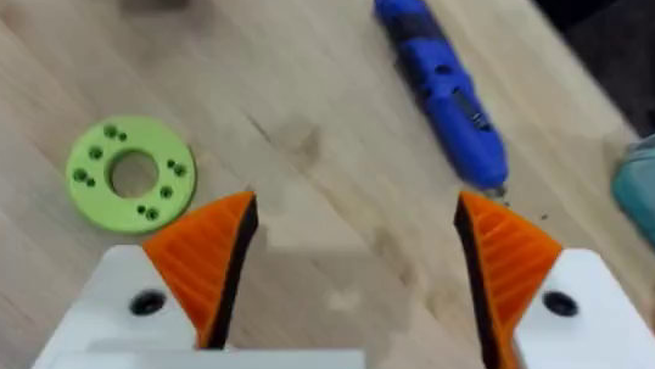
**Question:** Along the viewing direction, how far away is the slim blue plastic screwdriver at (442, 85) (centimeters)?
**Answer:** 37.4 centimeters

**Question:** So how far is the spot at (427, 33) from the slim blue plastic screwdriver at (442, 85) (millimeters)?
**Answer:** 46 millimeters

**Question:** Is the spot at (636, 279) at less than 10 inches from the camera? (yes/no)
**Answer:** No

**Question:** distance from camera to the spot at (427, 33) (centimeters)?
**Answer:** 37.4 centimeters

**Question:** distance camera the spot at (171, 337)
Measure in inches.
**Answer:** 4.3 inches

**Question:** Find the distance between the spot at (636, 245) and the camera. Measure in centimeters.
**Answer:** 45.8 centimeters

